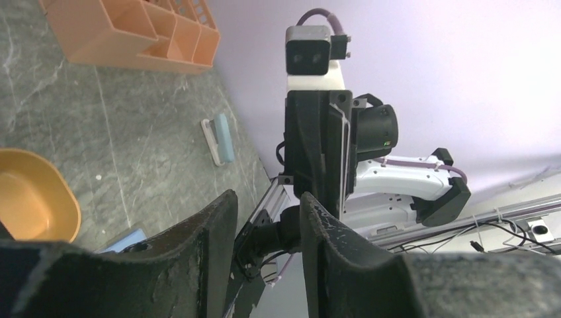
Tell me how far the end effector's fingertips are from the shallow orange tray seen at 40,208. 27.0 centimetres.
